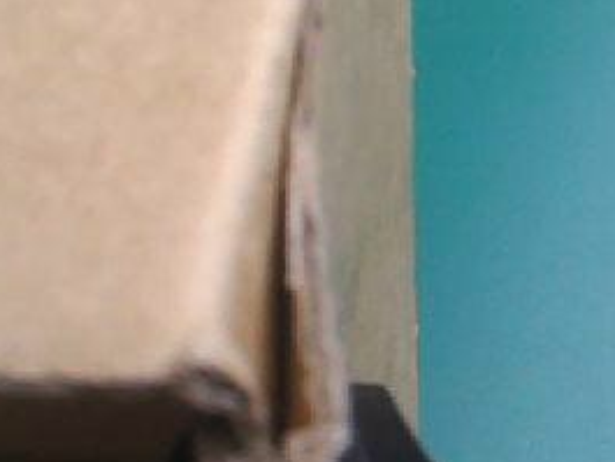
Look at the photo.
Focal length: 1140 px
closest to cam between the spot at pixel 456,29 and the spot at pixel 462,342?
The spot at pixel 462,342.
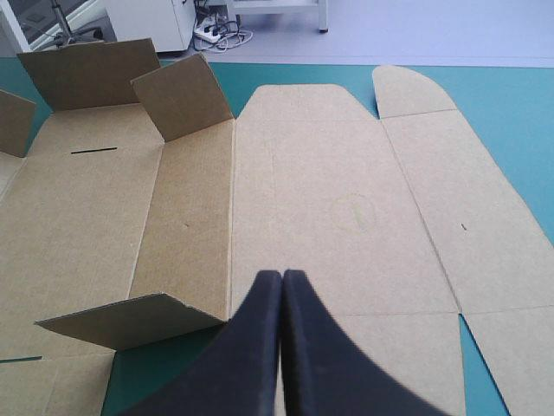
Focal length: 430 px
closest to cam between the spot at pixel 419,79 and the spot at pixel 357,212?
The spot at pixel 357,212.
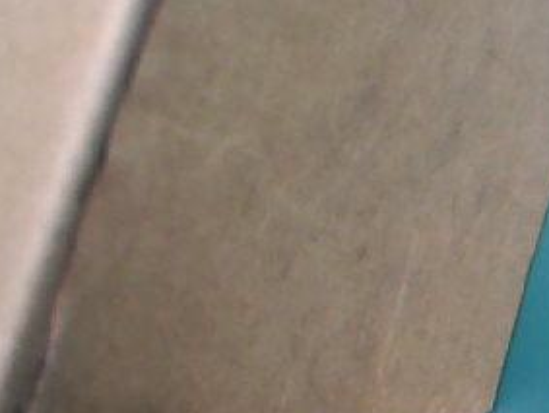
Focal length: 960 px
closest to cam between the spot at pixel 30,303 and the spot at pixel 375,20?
The spot at pixel 30,303.
